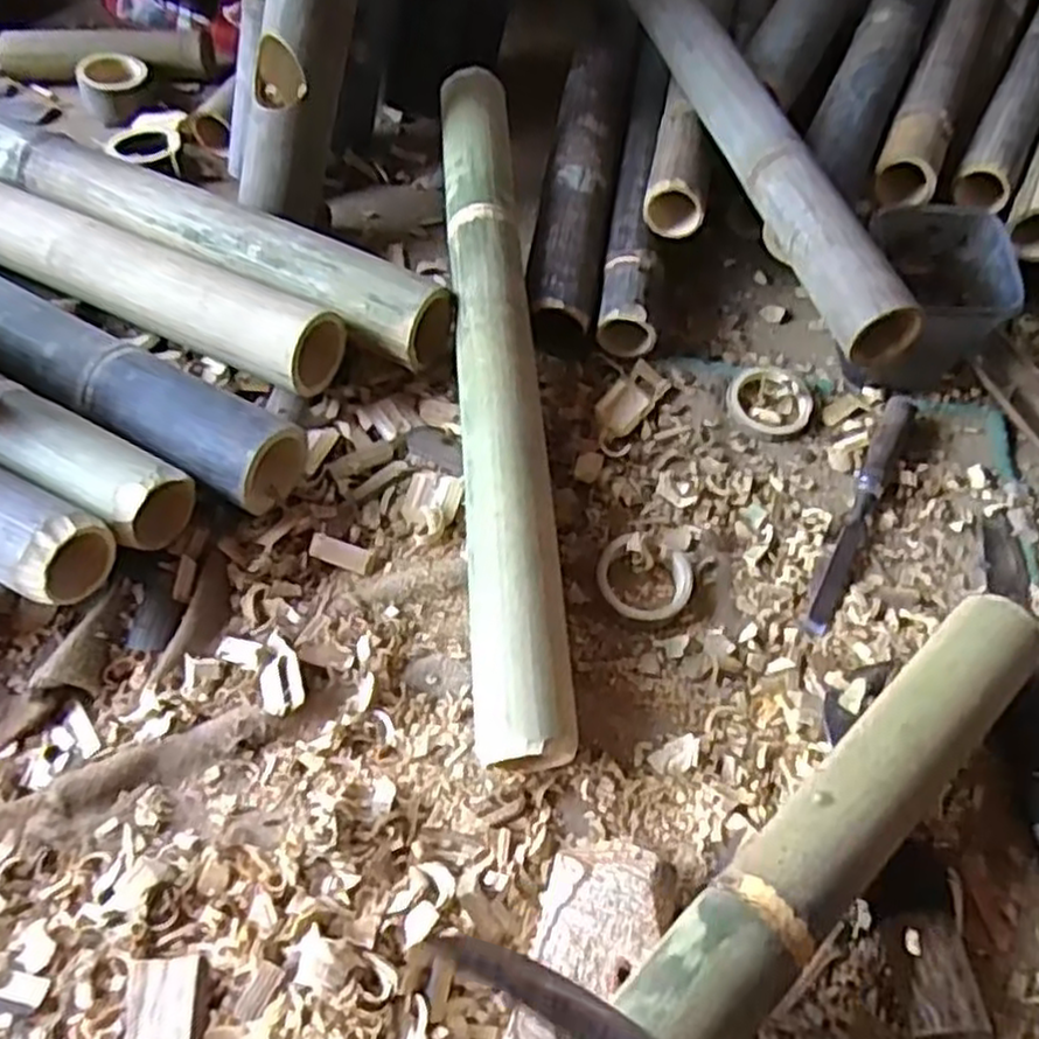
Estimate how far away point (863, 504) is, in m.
0.68
